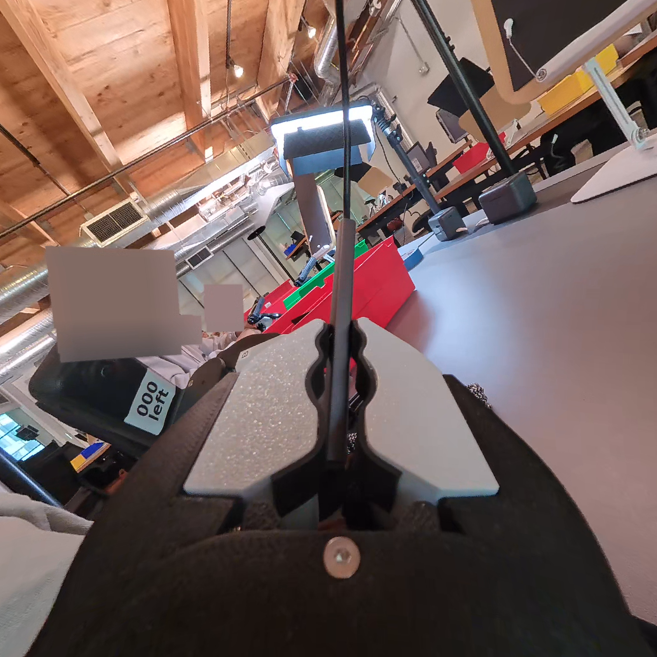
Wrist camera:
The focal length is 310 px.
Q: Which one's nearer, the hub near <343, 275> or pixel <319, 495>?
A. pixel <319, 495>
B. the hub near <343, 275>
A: B.
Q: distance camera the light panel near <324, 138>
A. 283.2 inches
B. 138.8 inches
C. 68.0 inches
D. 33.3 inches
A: D.
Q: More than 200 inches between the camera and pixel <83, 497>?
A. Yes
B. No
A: B.
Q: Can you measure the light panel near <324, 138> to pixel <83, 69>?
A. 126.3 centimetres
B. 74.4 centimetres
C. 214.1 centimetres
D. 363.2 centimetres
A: D.
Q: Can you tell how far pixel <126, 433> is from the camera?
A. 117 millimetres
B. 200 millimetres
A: B.
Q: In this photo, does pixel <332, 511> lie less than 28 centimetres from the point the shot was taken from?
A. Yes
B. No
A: A.
